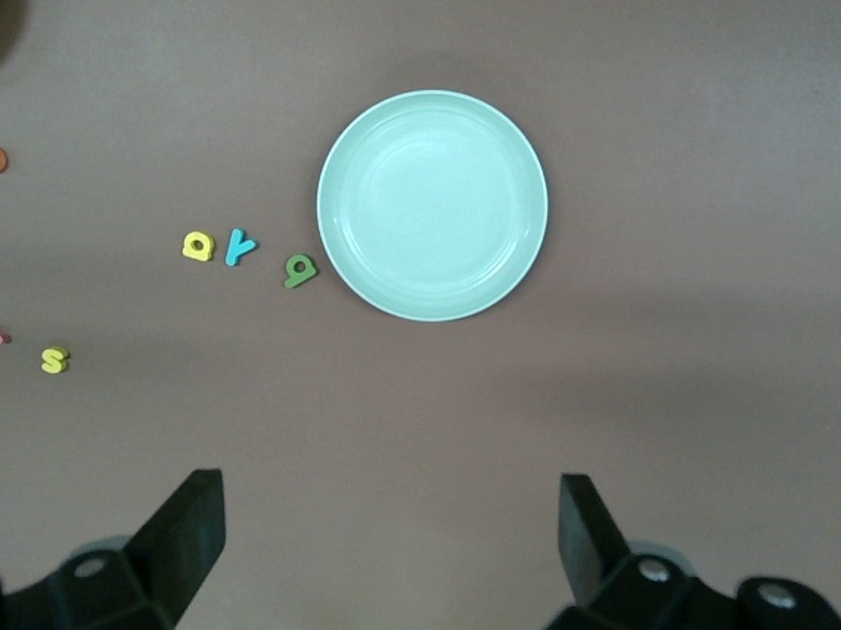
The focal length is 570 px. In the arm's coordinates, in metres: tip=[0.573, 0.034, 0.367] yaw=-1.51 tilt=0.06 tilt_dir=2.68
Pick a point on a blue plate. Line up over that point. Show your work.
Blue plate: at (433, 201)
Where the gripper would land: (430, 276)
Offset right in the picture ≈ 0.003 m
Offset up in the picture ≈ 0.068 m
Picture right, in the arm's axes = (cos(yaw), sin(yaw)) = (cos(-1.51), sin(-1.51)) = (0.061, -0.998)
Picture up, in the arm's axes = (-sin(yaw), cos(yaw)) = (0.998, 0.061)
Move = offset right × picture right + offset up × picture up = 0.003 × (0.061, -0.998) + 0.068 × (0.998, 0.061) = (0.068, 0.001) m
Goal = tip + move = (0.573, 0.034) + (0.068, 0.001) = (0.641, 0.035) m
Length of the move = √(0.068² + 0.001²) = 0.068 m
Lined up to begin with (within 0.02 m)? 0.068 ≥ 0.02, so no
